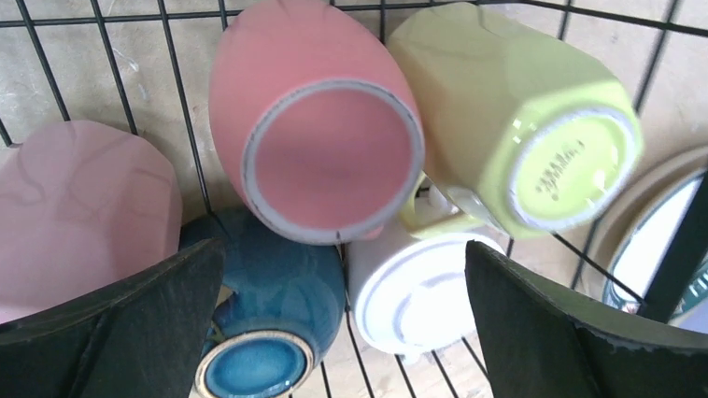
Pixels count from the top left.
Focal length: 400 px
If the camera's far clipping plane were pulled steadily inward, which of the cup or the pink ceramic mug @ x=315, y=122 would get clipped first?
Answer:
the cup
To make 'the pink ceramic mug is ___ the camera than the cup' false, which would you put in the blank, closer to or farther from?
Answer:
farther from
